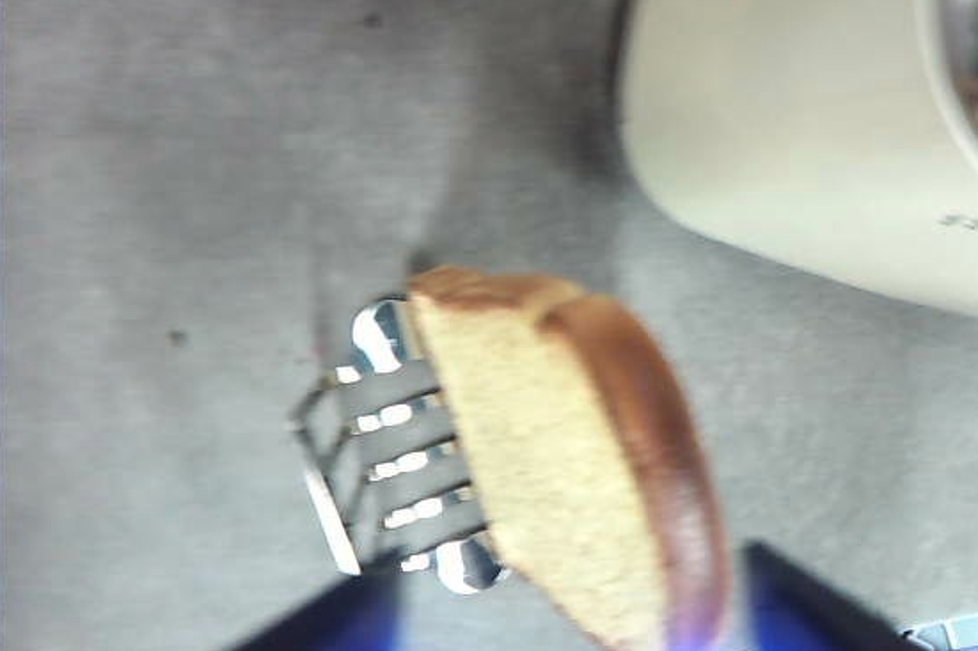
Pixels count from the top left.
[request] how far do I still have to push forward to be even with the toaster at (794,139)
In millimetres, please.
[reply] 89
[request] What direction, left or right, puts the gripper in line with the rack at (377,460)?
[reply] left
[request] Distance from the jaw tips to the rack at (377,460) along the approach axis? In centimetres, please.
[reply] 15.3
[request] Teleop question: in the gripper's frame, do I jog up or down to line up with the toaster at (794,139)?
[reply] up
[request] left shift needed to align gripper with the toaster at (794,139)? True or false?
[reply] false
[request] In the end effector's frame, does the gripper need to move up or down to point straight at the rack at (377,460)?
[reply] down
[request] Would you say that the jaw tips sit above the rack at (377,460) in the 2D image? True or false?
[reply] false
